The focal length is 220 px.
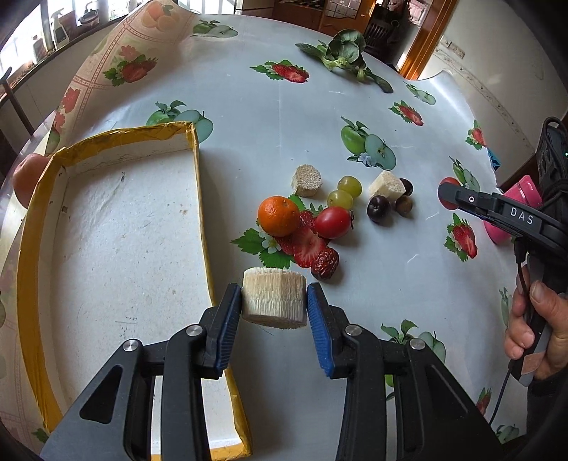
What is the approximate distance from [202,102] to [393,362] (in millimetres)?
310

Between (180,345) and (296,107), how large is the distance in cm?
29.0

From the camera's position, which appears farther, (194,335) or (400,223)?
(400,223)

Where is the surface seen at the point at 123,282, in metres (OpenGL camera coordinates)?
(-0.128, -0.042, -0.152)

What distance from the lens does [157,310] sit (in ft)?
0.489

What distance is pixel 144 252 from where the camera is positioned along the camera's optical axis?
167 mm

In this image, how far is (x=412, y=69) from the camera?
1.232m

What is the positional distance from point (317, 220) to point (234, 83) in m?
0.227

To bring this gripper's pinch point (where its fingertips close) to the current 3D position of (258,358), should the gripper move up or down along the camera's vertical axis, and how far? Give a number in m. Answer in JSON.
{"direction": "down", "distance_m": 0.061}

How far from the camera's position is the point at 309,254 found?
0.193m

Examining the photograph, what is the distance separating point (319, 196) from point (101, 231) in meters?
0.226

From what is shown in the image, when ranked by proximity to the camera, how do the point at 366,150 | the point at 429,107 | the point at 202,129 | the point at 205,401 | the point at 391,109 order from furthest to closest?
the point at 429,107 > the point at 391,109 > the point at 366,150 > the point at 202,129 > the point at 205,401

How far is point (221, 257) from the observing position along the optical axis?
0.588 ft

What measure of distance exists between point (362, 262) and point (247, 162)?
0.156m

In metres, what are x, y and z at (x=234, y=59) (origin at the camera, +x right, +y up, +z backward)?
(-0.061, 0.276, -0.263)

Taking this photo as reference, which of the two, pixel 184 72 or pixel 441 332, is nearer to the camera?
pixel 441 332

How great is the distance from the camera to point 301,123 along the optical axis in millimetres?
252

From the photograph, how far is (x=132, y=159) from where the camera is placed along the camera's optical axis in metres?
0.200

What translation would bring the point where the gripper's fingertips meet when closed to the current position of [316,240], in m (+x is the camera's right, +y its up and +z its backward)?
(0.040, 0.027, -0.070)

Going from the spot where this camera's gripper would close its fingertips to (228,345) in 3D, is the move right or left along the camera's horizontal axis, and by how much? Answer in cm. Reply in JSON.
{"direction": "left", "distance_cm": 1.8}

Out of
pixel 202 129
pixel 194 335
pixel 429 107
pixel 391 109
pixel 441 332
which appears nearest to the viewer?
pixel 194 335

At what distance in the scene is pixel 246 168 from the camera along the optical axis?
221mm

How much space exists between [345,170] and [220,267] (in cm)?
17.8

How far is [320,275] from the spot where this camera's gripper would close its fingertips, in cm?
5.5

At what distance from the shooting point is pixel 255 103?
0.248 meters

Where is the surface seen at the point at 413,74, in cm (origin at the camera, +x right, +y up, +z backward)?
(124.9, 141.1, -125.0)
